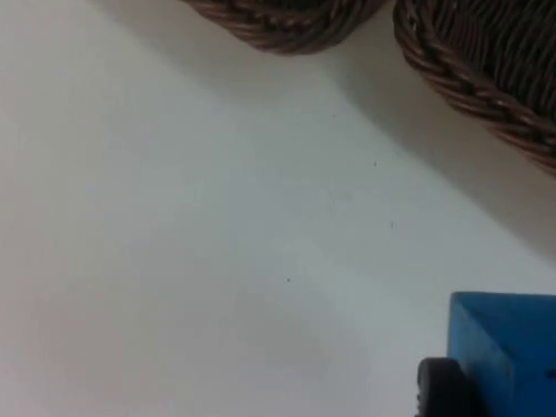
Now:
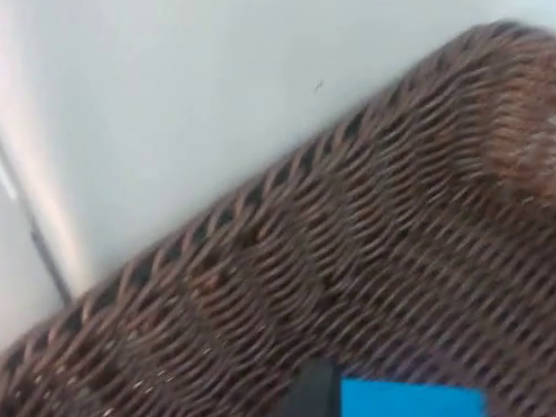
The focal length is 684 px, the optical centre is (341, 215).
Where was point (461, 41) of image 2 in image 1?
out of view
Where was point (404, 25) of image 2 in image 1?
out of view
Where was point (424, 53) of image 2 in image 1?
out of view
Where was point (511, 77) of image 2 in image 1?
out of view
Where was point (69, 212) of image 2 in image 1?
out of view
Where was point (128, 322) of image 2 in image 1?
out of view
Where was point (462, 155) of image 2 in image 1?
out of view
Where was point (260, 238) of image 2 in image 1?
out of view
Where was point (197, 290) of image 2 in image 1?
out of view
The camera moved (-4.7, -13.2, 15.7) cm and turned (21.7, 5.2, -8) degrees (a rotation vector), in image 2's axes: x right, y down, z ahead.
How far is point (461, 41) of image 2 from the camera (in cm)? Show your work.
In image 1: out of view, so can't triangulate
Depth by eye ≈ 29.1 cm
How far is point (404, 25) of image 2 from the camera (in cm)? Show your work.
In image 1: out of view, so can't triangulate
Depth by eye ≈ 26.7 cm
